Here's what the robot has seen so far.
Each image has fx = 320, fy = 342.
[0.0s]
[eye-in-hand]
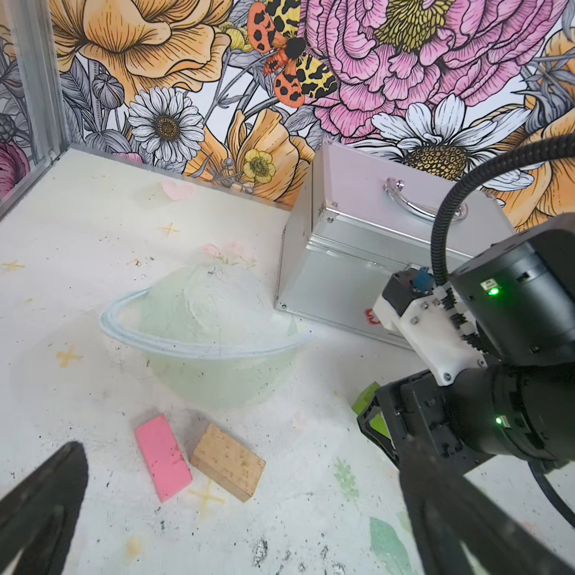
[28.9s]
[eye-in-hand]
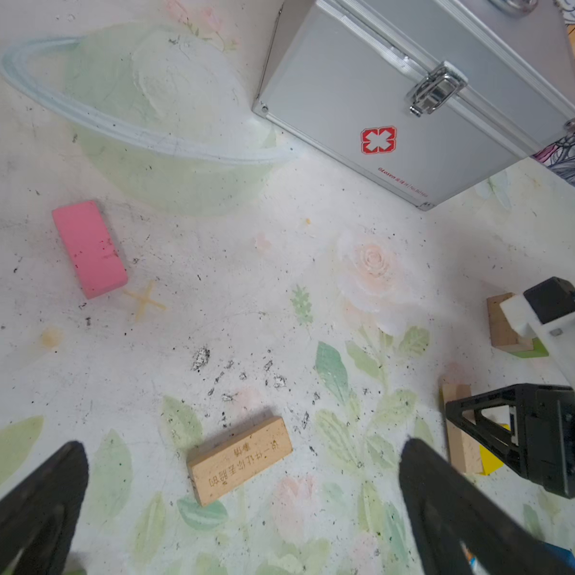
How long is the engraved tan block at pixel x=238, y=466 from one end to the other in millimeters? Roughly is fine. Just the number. 74
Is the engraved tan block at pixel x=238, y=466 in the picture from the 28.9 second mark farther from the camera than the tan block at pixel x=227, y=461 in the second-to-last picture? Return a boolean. false
